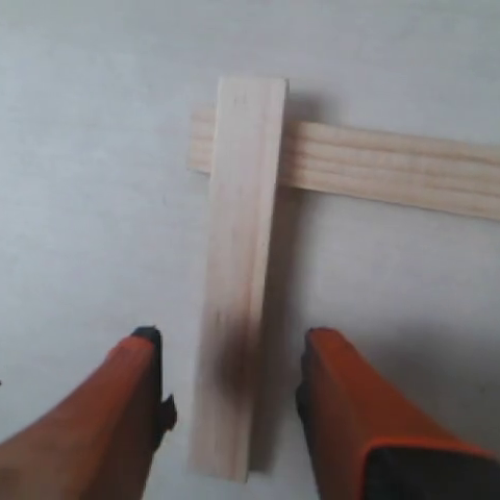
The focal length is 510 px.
Q1. how far do I still have to push forward to be even with the crosswise stick near (250, 104)
(Unit: centimeters)
A1. 2.9

Q2. what's the side-to-side gap from the fingers to the crosswise stick near (250, 104)
(Unit: centimeters) Count right as positive.
A2. 0.4

